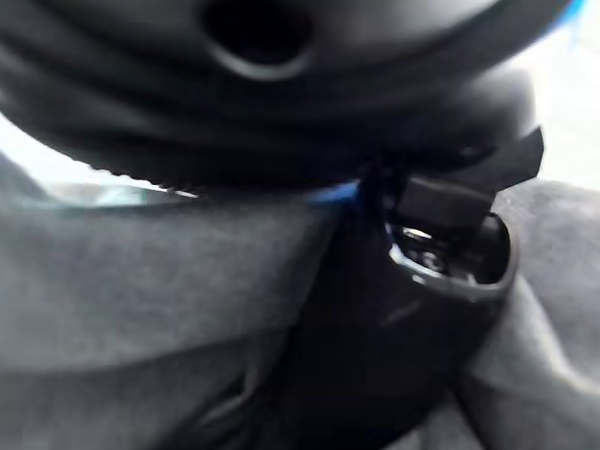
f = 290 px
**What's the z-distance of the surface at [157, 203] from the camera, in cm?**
6.3 cm.

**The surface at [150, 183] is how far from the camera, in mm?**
73 mm.

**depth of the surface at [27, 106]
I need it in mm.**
56 mm.

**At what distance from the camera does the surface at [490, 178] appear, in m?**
0.065 m.

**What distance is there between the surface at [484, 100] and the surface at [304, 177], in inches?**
1.5 in.

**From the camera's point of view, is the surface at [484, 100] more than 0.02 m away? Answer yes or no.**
Yes.

